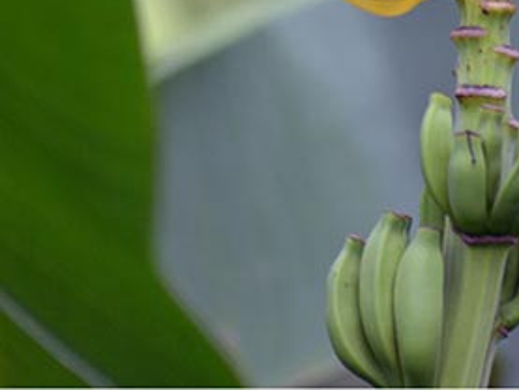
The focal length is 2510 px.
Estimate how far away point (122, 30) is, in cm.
151.7
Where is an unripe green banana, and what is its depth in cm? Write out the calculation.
Pixel: (383, 289)
Edges: (385, 212), (388, 385)
Span in pixels = sqrt((388 - 385)^2 + (385 - 212)^2) = 173 px
Actual span ≈ 8.2 cm
Depth = focal length * actual span / span in pixels = 2510 * 8.2 / 173 = 119.0 cm
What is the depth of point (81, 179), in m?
1.561
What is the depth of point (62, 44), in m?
1.520
